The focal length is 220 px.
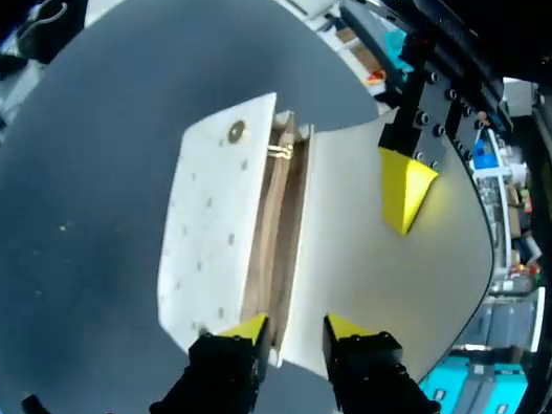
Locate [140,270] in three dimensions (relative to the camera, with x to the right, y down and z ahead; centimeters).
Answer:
(-14.3, 6.1, 19.5)

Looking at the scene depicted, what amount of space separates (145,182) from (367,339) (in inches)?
9.41

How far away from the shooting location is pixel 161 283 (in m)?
0.20

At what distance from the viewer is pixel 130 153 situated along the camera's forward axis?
0.20 metres

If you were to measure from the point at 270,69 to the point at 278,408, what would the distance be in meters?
0.59

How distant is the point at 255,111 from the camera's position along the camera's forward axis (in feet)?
0.50

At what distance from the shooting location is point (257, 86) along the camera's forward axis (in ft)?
1.05

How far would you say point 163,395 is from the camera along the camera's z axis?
16.9 centimetres

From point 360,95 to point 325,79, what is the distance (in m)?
0.17

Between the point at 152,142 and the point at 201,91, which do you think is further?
the point at 201,91

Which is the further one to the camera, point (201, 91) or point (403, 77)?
point (403, 77)

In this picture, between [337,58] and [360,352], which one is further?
[337,58]

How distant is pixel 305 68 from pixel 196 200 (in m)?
0.39

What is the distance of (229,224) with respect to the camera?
0.479 feet

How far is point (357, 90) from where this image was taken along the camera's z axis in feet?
1.81

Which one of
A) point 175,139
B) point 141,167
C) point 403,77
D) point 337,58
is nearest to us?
point 141,167

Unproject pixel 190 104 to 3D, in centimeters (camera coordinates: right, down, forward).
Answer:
(-11.1, -13.3, 25.0)

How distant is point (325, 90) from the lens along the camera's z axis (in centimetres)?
44.0

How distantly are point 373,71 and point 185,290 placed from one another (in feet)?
10.40

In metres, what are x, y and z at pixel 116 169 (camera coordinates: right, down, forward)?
(-0.169, -0.045, 0.190)

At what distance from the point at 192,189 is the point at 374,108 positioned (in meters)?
0.65

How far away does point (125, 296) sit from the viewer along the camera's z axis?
178mm

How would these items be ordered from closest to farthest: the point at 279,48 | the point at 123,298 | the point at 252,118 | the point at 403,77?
the point at 252,118 → the point at 123,298 → the point at 279,48 → the point at 403,77
